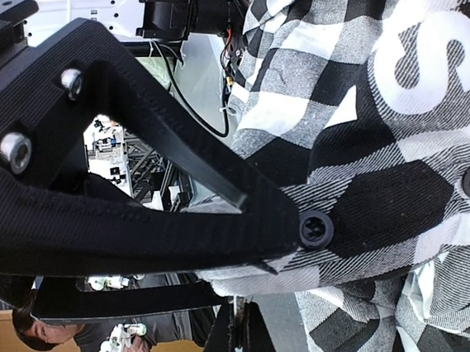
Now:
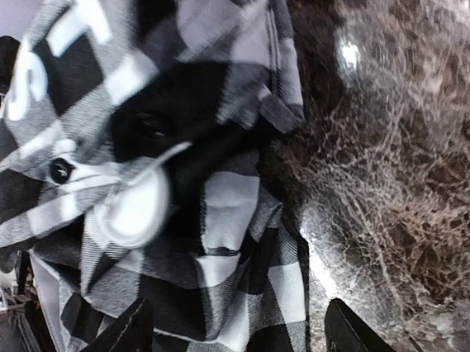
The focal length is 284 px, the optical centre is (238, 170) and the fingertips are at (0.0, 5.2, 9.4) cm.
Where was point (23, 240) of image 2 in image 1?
[388, 271]
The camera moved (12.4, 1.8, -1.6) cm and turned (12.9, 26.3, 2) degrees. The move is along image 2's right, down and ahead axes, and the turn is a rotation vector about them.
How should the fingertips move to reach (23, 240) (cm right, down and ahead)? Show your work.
Match in image 1: (388, 271)
Lens distortion: too large to triangulate
Depth by eye ≈ 11.4 cm
Right of the camera ≈ -11.1 cm
Down from the camera ≈ 3.6 cm
Offset = (right, down, depth) - fingertips = (-11.1, 3.6, 11.4) - (0.0, 5.2, 9.4) = (-11.1, -1.6, 2.0) cm
Is that point where the fingertips would close? no
